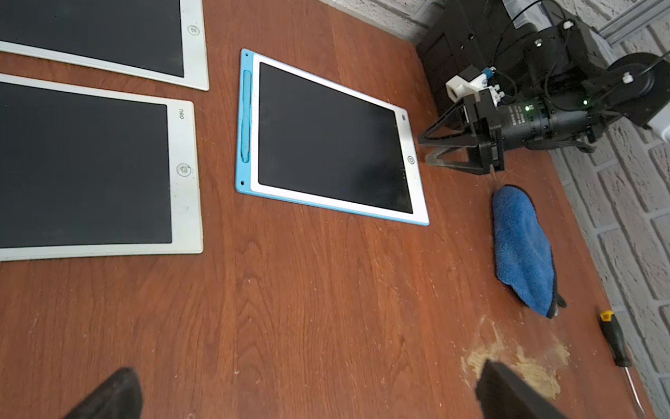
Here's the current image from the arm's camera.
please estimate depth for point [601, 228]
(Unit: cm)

74.5 cm, roughly.

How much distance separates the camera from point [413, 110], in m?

The depth is 0.580 m.

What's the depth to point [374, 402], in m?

Point [374, 402] sits about 0.371 m away.

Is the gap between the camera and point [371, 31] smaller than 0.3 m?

no

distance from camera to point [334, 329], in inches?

About 14.6 in from the camera.

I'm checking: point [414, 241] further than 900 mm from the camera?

no

